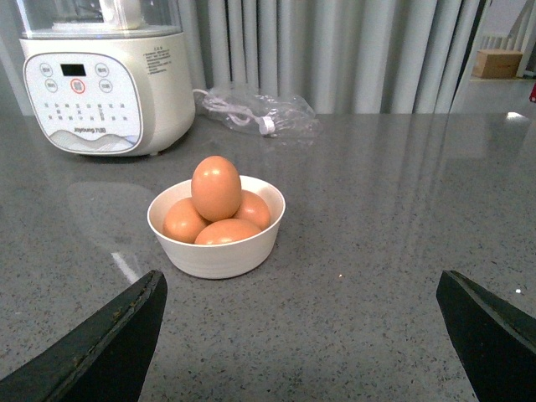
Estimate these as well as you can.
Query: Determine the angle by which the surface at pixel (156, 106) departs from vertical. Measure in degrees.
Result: 2 deg
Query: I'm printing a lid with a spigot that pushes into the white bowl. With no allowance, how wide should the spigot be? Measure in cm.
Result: 10.8 centimeters
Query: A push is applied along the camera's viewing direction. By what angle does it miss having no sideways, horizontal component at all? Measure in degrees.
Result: 60 deg
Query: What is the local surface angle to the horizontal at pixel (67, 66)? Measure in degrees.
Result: 89 deg
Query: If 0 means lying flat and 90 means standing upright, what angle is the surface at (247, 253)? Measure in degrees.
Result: 75 deg
